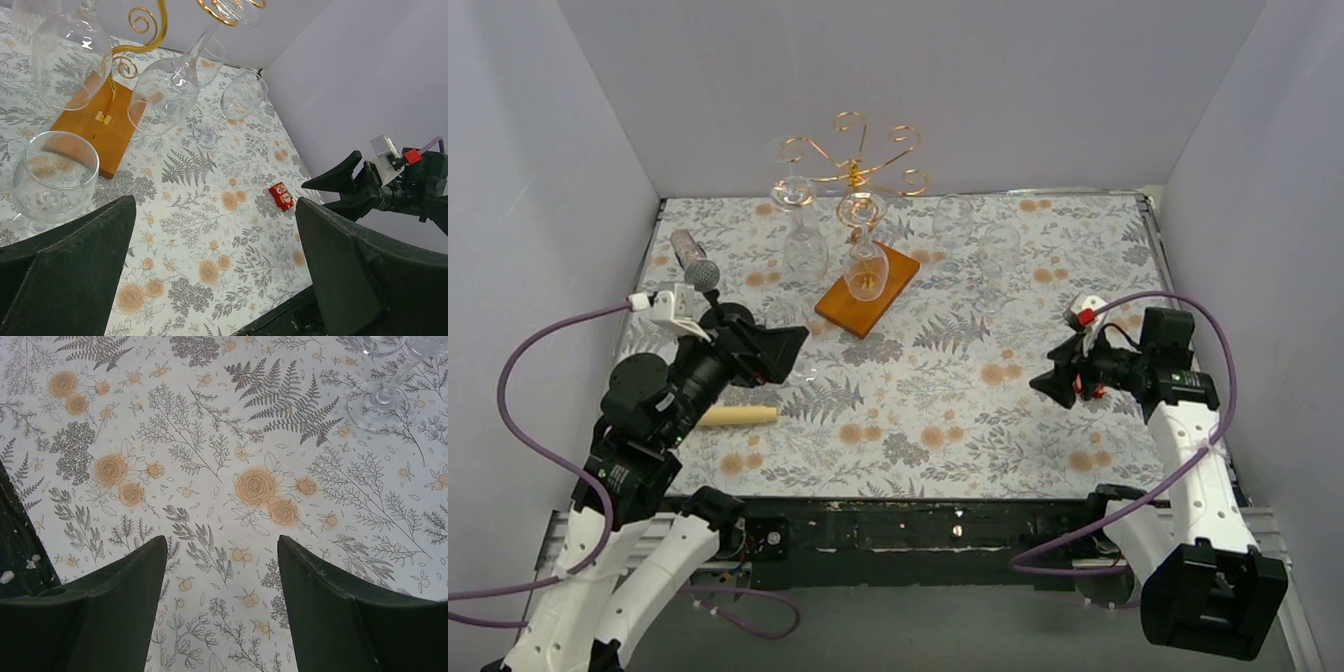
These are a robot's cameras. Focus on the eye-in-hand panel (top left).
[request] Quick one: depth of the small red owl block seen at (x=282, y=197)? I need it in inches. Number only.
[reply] 28
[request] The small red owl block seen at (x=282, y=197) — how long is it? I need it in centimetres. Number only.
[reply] 7
